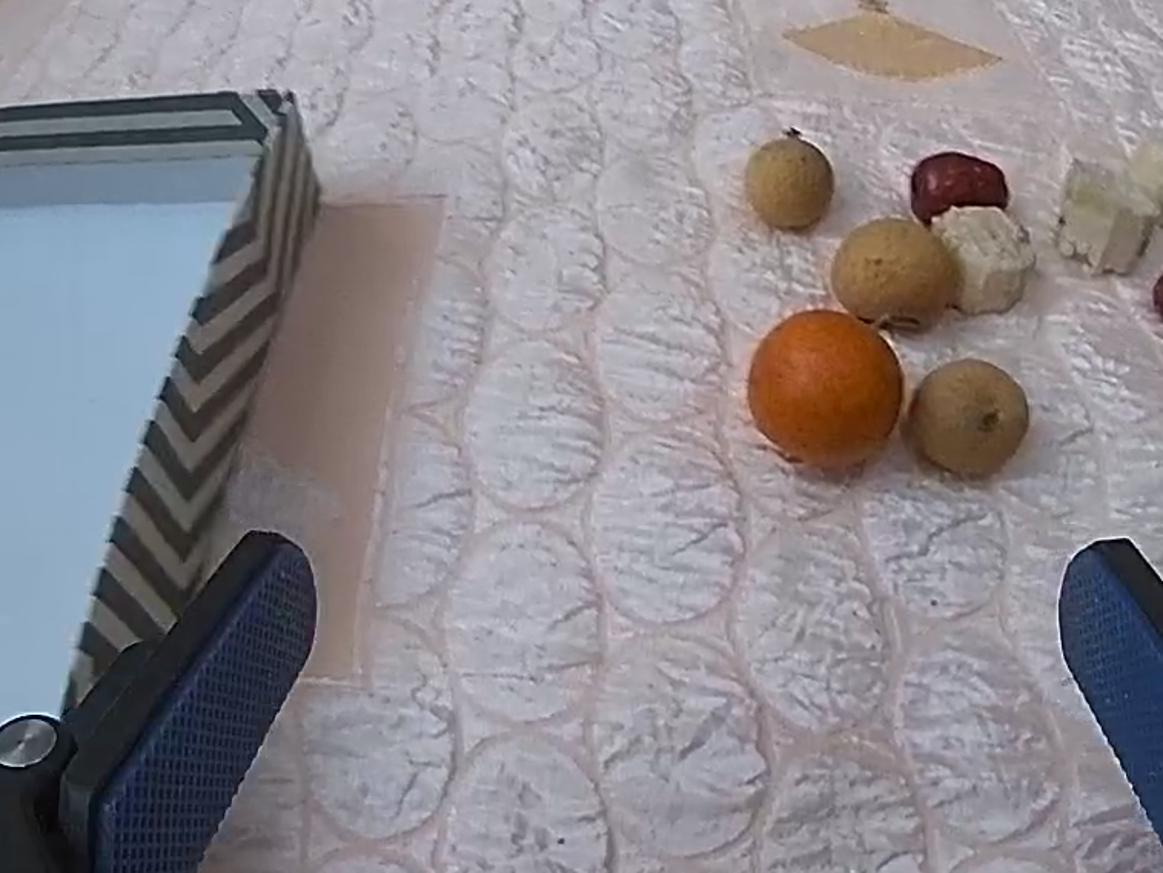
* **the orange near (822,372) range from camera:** 7 inches.
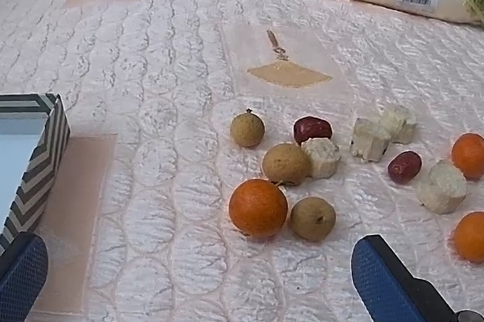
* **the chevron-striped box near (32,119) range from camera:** 10 inches.
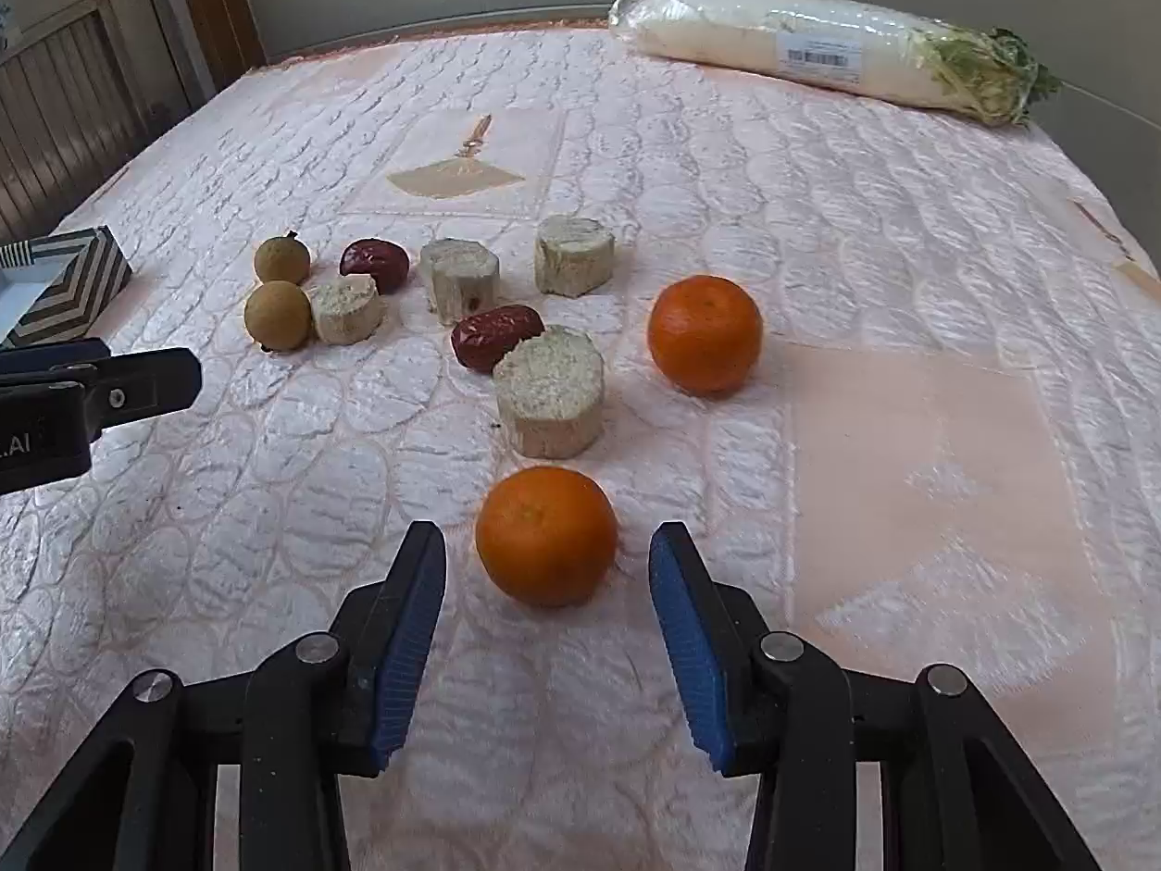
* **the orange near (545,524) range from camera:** 5 inches.
